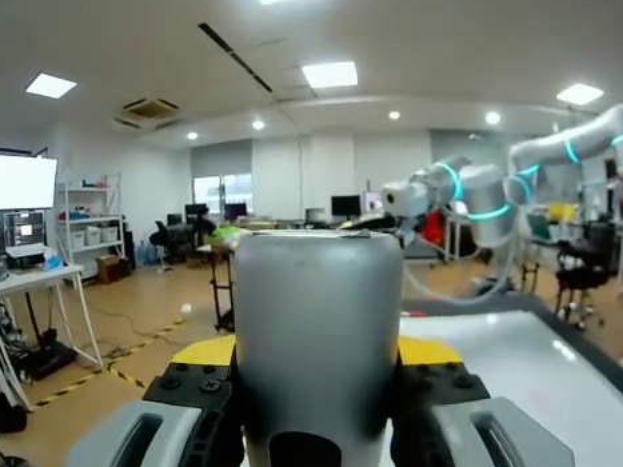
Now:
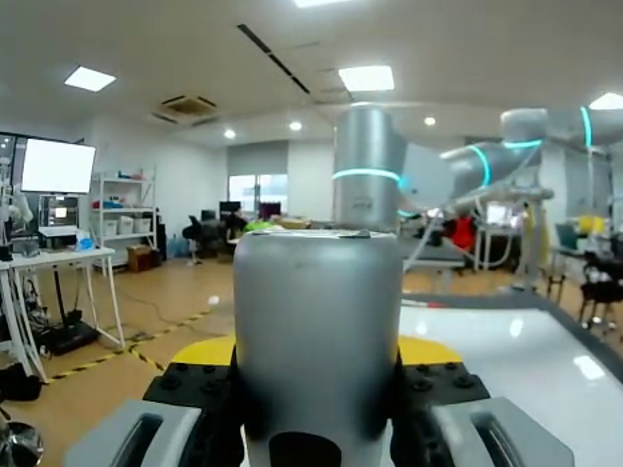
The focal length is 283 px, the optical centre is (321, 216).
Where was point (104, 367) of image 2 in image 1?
[85, 389]
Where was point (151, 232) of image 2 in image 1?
[119, 241]
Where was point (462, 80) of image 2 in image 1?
[427, 74]
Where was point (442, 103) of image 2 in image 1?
[406, 97]
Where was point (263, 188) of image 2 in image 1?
[228, 189]
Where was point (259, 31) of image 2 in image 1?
[221, 30]
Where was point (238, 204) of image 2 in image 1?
[204, 207]
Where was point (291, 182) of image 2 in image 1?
[255, 181]
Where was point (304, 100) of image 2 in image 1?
[267, 99]
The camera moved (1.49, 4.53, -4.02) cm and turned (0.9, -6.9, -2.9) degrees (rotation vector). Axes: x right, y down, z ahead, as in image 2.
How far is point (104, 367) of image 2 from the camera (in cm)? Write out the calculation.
Match in image 1: (85, 389)
Lens distortion: too large to triangulate
Depth by eye: about 121.9 cm
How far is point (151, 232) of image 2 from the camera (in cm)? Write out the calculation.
Match in image 1: (119, 241)
Lens distortion: too large to triangulate
Depth by eye: about 420.5 cm
